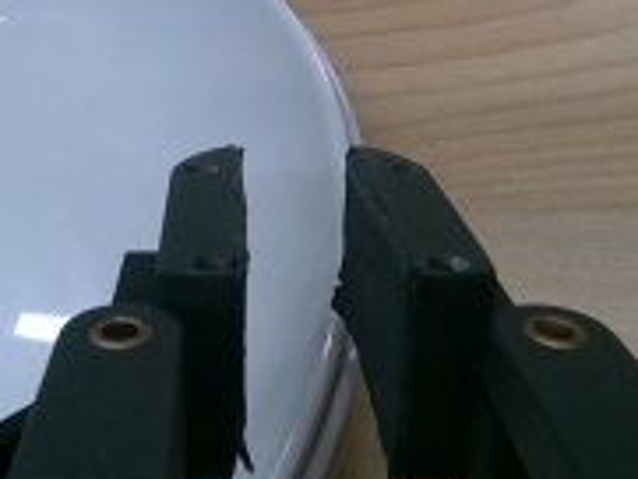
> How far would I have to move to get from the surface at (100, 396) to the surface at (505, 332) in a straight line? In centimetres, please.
3.7 cm
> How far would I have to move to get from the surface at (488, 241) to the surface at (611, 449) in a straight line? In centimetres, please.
9.5 cm
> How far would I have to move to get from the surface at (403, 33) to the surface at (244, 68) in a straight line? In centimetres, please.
4.6 cm
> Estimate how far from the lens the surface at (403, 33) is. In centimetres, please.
18.3 cm
